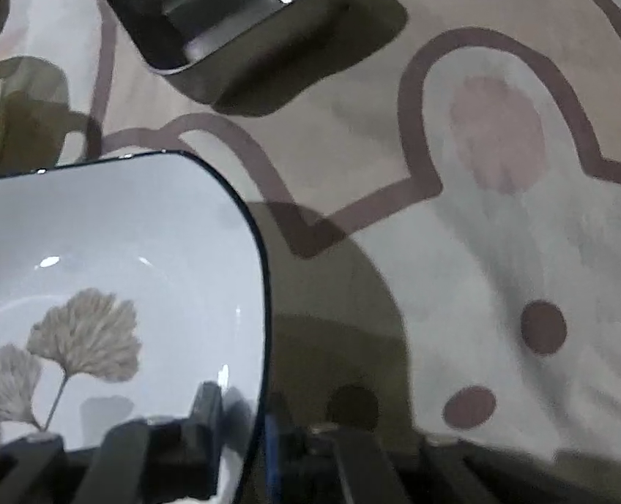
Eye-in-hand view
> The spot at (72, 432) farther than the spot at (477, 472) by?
About 9.6 centimeters.
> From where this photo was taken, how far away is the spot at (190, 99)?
About 27.6 centimeters.
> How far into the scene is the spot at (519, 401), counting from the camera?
About 18.2 centimeters.
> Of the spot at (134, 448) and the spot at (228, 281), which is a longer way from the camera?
The spot at (228, 281).
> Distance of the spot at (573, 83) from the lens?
About 22.7 centimeters.
